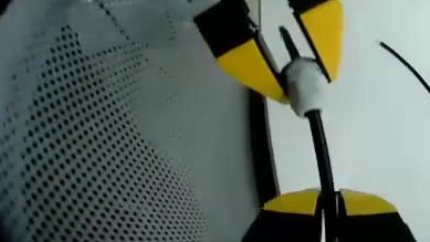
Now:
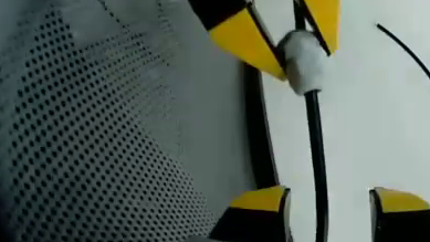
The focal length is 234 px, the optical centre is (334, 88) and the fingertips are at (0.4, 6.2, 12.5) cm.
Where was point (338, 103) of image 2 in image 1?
[341, 119]
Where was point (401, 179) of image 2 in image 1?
[400, 193]
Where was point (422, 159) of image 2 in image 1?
[421, 173]
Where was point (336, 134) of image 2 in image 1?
[339, 150]
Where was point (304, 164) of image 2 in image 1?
[310, 179]
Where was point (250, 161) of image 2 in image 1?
[253, 175]
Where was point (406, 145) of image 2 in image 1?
[405, 159]
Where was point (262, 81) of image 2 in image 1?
[266, 98]
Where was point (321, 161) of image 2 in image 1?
[329, 176]
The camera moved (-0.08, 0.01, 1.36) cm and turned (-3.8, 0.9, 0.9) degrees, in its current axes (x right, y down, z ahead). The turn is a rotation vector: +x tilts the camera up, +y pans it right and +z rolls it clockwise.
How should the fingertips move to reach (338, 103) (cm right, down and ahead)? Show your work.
Match in image 1: (341, 119)
Lens distortion: small
Without the rotation = (341, 119) rotated by (3.8, -0.9, -0.9) degrees = (338, 103)
Shift in x = 338 - 338 = 0 px, too small to triangulate
Depth by eye: about 29.7 cm
Right of the camera = (x - centre x) * depth / focal length = (338 - 334) * 29.7 / 234 = 0.5 cm
Down from the camera = (y - centre y) * depth / focal length = (103 - 88) * 29.7 / 234 = 1.9 cm
Offset = (right, down, depth) - fingertips = (0.5, 1.9, 29.7) - (0.4, 6.2, 12.5) = (0.1, -4.3, 17.2) cm
Would closing now pinch that exact spot? no
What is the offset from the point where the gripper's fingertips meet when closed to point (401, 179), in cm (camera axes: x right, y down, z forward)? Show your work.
Match in image 1: (400, 193)
Lens distortion: too large to triangulate
Depth by eye: about 27.3 cm
Right of the camera: about 8.5 cm
Down from the camera: about 11.7 cm
Offset = (right, down, depth) - fingertips = (8.5, 11.7, 27.3) - (0.4, 6.2, 12.5) = (8.1, 5.5, 14.8) cm
Would closing now pinch that exact spot? no
